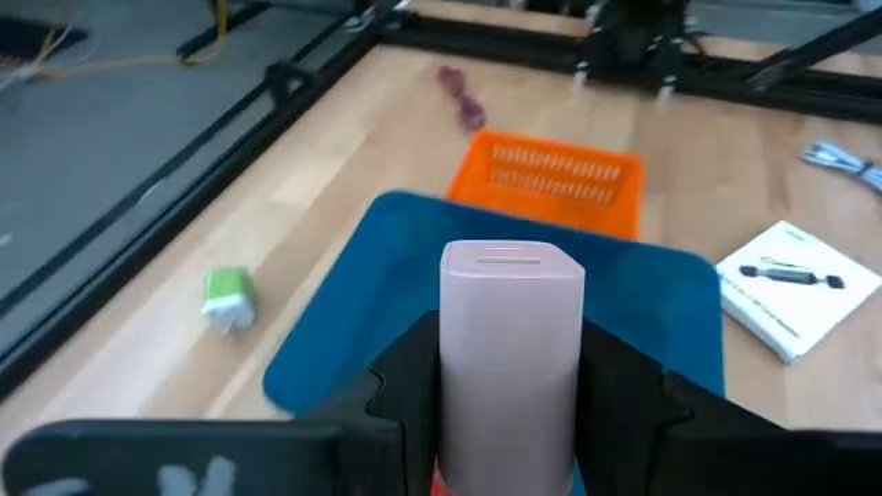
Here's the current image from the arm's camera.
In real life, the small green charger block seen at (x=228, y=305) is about 5.0 cm long.
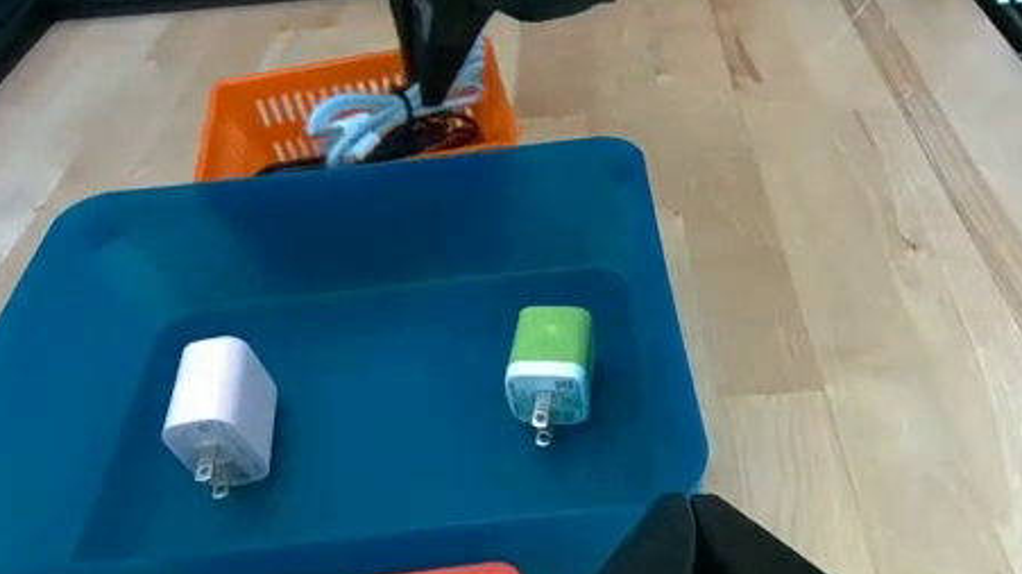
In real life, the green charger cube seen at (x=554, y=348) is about 5.6 cm long.
